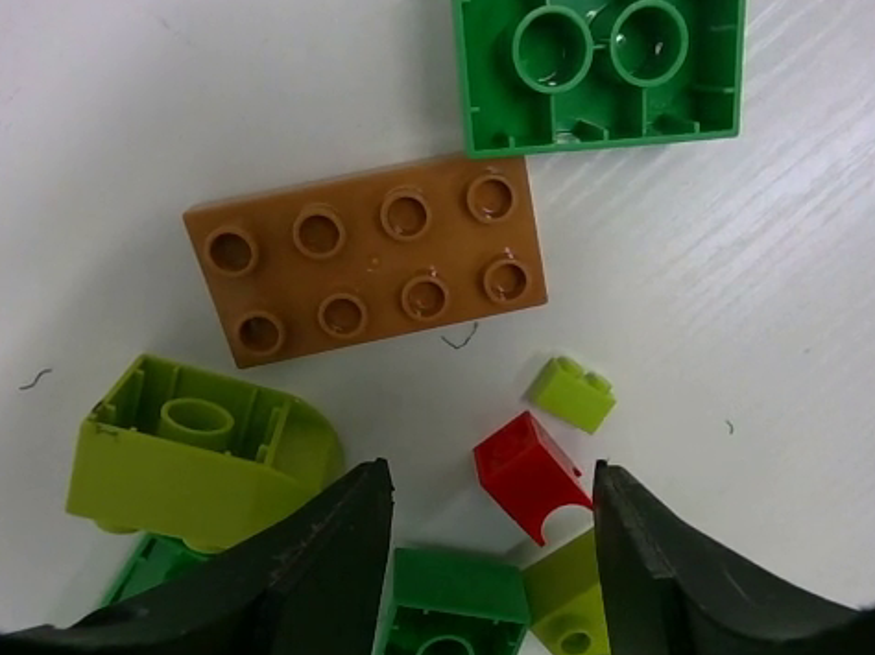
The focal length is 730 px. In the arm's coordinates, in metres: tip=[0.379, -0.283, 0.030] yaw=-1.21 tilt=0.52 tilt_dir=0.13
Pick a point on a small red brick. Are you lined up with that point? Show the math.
Small red brick: pixel (528, 476)
Spot straight below the gripper: (485, 458)
Gap right in the picture ~ 0.009 m
Gap up in the picture ~ -0.004 m
Picture right, in the arm's axes = (cos(yaw), sin(yaw)) = (cos(-1.21), sin(-1.21)) = (0.353, -0.936)
Picture up, in the arm's axes = (-sin(yaw), cos(yaw)) = (0.936, 0.353)
Move = gap right * picture right + gap up * picture up = 0.009 * (0.353, -0.936) + (-0.004) * (0.936, 0.353) = (-0.001, -0.010) m
Target = tip + move = (0.379, -0.283) + (-0.001, -0.010) = (0.378, -0.293) m
Distance to move = sqrt((-0.001)**2 + (-0.010)**2) = 0.010 m
Lined up (within 0.02 m)? 0.010 < 0.02, so yes
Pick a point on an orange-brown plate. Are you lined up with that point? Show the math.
Orange-brown plate: pixel (364, 259)
Spot straight below the gripper: (485, 458)
Gap right in the picture ~ -0.023 m
Gap up in the picture ~ 0.044 m
Picture right, in the arm's axes = (cos(yaw), sin(yaw)) = (cos(-1.21), sin(-1.21)) = (0.353, -0.936)
Picture up, in the arm's axes = (-sin(yaw), cos(yaw)) = (0.936, 0.353)
Move = gap right * picture right + gap up * picture up = -0.023 * (0.353, -0.936) + 0.044 * (0.936, 0.353) = (0.033, 0.037) m
Target = tip + move = (0.379, -0.283) + (0.033, 0.037) = (0.412, -0.246) m
Distance to move = sqrt(0.033**2 + 0.037**2) = 0.050 m
Lined up (within 0.02 m)? 0.050 >= 0.02, so no
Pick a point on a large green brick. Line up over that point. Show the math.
Large green brick: pixel (599, 47)
Spot straight below the gripper: (485, 458)
Gap right in the picture ~ 0.019 m
Gap up in the picture ~ 0.081 m
Picture right, in the arm's axes = (cos(yaw), sin(yaw)) = (cos(-1.21), sin(-1.21)) = (0.353, -0.936)
Picture up, in the arm's axes = (-sin(yaw), cos(yaw)) = (0.936, 0.353)
Move = gap right * picture right + gap up * picture up = 0.019 * (0.353, -0.936) + 0.081 * (0.936, 0.353) = (0.083, 0.011) m
Target = tip + move = (0.379, -0.283) + (0.083, 0.011) = (0.462, -0.272) m
Distance to move = sqrt(0.083**2 + 0.011**2) = 0.084 m
Lined up to begin with (within 0.02 m)? 0.084 >= 0.02, so no
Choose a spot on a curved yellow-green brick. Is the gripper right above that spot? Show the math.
Curved yellow-green brick: pixel (192, 452)
Spot straight below the gripper: (485, 458)
Gap right in the picture ~ -0.053 m
Gap up in the picture ~ 0.015 m
Picture right, in the arm's axes = (cos(yaw), sin(yaw)) = (cos(-1.21), sin(-1.21)) = (0.353, -0.936)
Picture up, in the arm's axes = (-sin(yaw), cos(yaw)) = (0.936, 0.353)
Move = gap right * picture right + gap up * picture up = -0.053 * (0.353, -0.936) + 0.015 * (0.936, 0.353) = (-0.005, 0.055) m
Target = tip + move = (0.379, -0.283) + (-0.005, 0.055) = (0.374, -0.228) m
Distance to move = sqrt((-0.005)**2 + 0.055**2) = 0.055 m
Lined up (within 0.02 m)? 0.055 >= 0.02, so no
